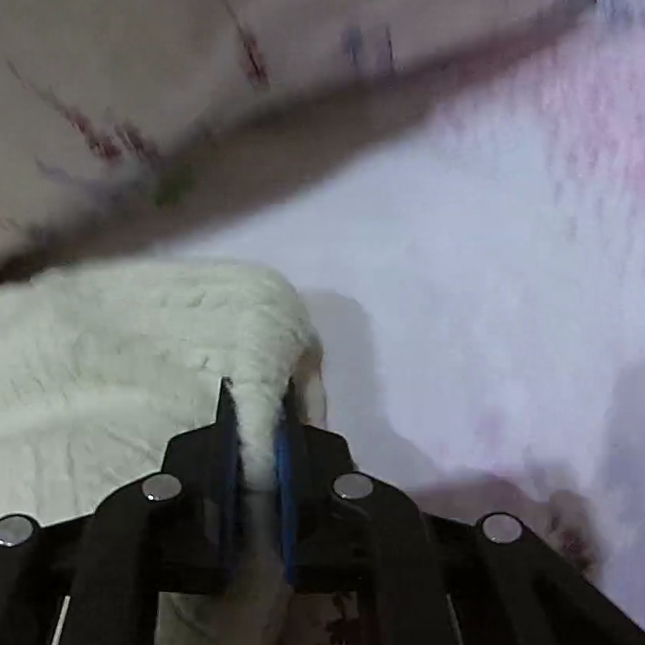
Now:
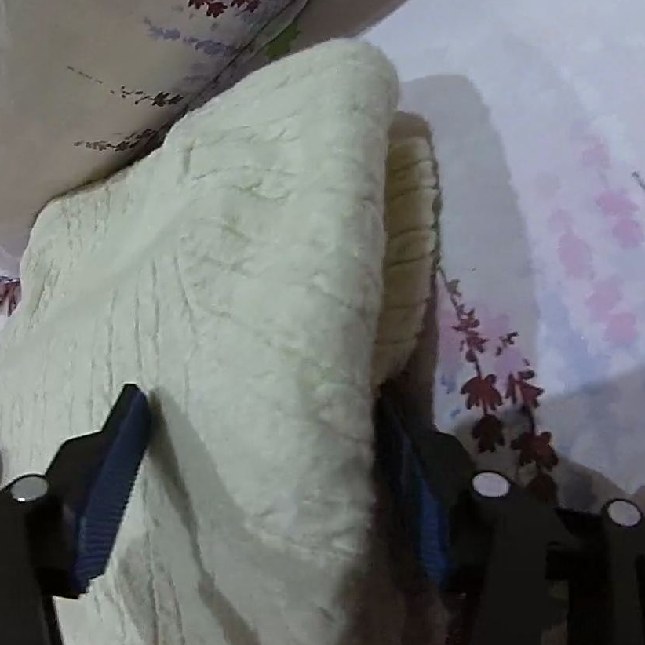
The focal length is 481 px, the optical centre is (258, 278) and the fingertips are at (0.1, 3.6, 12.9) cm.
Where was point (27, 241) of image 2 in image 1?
out of view
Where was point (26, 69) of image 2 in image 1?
out of view
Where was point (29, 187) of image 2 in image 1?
out of view
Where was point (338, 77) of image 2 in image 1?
[254, 324]
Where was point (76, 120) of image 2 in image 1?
out of view
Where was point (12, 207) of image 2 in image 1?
out of view
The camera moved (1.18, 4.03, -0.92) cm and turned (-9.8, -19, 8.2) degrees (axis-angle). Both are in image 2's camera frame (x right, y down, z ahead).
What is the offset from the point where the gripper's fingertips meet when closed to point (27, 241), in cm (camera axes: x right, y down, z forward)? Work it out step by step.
Same point in image 1: out of view, so can't triangulate
Estimated depth ≈ 30.8 cm
Right of the camera ≈ -16.1 cm
Down from the camera ≈ -2.6 cm
Offset = (right, down, depth) - fingertips = (-16.1, -2.6, 30.8) - (0.1, 3.6, 12.9) = (-16.2, -6.2, 17.9) cm
Would closing now pinch that exact spot? no
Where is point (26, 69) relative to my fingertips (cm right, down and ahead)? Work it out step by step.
Same point in image 1: out of view, so can't triangulate
Estimated depth ≈ 17.1 cm
Right of the camera ≈ -9.8 cm
Down from the camera ≈ -8.8 cm
Offset = (right, down, depth) - fingertips = (-9.8, -8.8, 17.1) - (0.1, 3.6, 12.9) = (-9.9, -12.4, 4.2) cm
Would closing now pinch that exact spot? no
